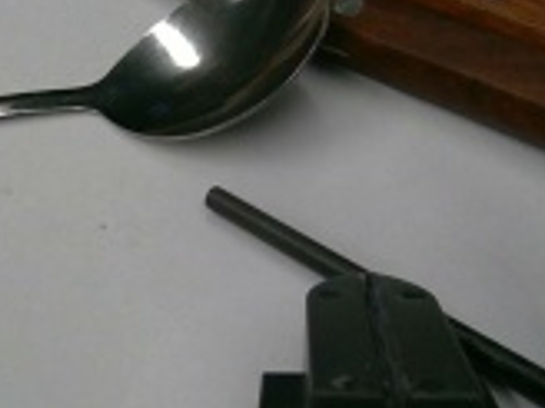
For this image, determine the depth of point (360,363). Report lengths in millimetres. 75 mm.
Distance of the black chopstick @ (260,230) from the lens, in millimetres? 125 mm.
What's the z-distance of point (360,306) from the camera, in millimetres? 89 mm.
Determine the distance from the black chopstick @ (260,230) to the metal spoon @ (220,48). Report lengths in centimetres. 3.3 cm.
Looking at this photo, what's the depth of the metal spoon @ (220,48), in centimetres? 13.1 cm.
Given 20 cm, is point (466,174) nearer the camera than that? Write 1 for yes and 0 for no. 1
